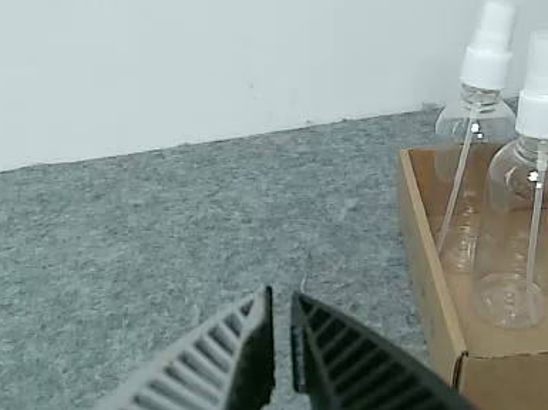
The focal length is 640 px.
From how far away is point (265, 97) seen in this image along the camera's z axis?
22.22 inches

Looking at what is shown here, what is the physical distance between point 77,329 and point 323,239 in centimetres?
15.2

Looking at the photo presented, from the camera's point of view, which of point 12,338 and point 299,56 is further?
point 299,56

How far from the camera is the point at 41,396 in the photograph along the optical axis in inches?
12.79

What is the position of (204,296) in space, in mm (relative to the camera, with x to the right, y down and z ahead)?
(-40, 53, 378)

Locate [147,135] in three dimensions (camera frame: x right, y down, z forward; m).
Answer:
(-0.110, -0.060, 0.576)

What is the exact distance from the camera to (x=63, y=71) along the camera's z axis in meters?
0.53

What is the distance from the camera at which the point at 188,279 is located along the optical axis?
39.6 centimetres

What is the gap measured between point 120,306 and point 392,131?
0.818 ft

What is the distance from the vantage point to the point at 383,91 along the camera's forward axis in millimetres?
574

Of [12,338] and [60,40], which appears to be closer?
[12,338]

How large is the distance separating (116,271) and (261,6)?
9.51 inches

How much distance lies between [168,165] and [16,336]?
0.598 feet

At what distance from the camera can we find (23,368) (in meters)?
0.34

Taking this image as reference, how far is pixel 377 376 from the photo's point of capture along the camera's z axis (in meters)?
0.10

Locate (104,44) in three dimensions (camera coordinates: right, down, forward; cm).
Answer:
(-13.1, -12.5, 51.9)

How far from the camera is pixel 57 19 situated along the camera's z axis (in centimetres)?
50.3

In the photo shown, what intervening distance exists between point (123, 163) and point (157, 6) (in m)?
0.12

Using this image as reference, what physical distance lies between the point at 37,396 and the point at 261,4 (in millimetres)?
330

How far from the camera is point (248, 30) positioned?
0.53m

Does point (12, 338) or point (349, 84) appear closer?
point (12, 338)
